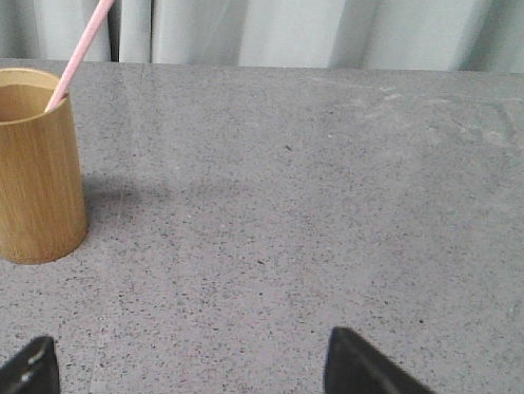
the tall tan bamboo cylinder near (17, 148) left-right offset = 117 millimeters to the left
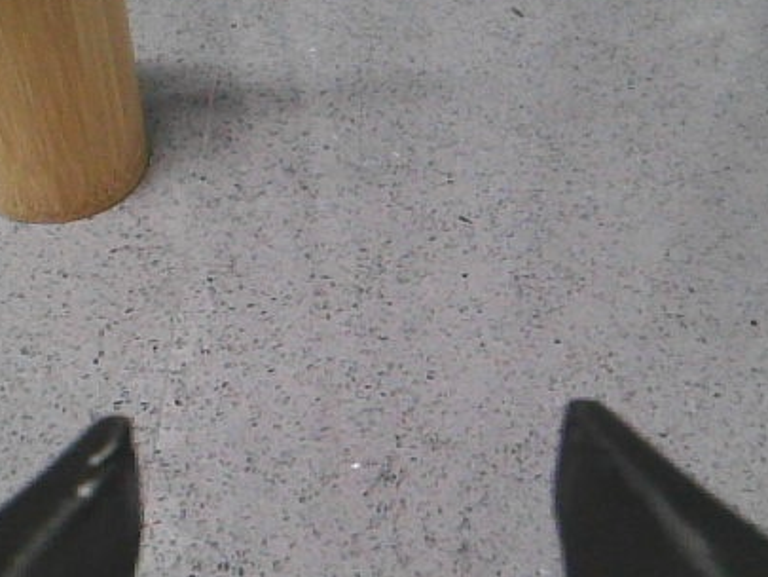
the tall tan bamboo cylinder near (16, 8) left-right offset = 120 millimeters to the left
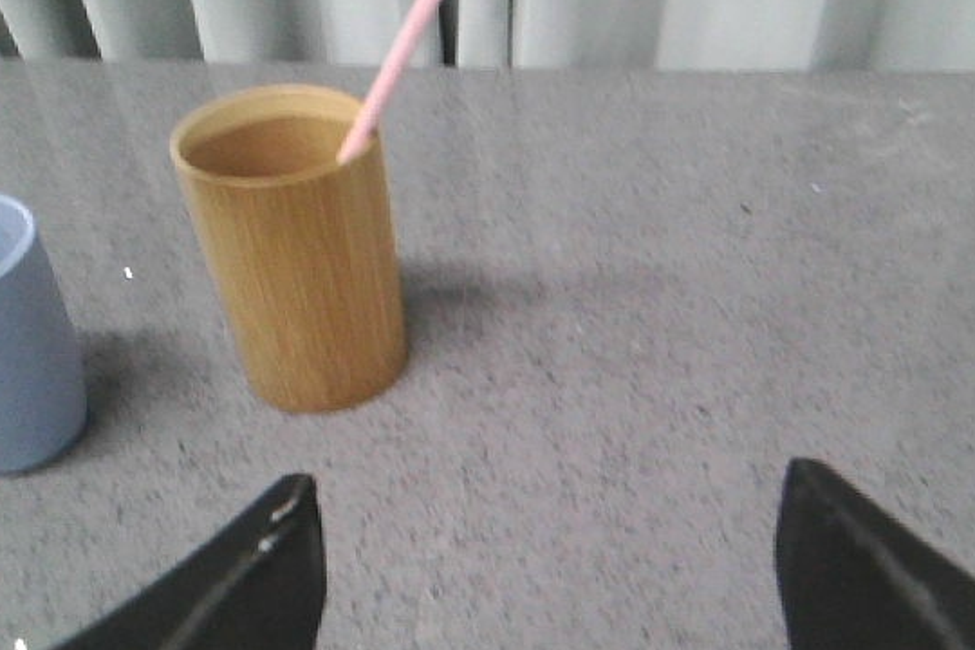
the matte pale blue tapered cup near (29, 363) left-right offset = 213 millimeters to the left
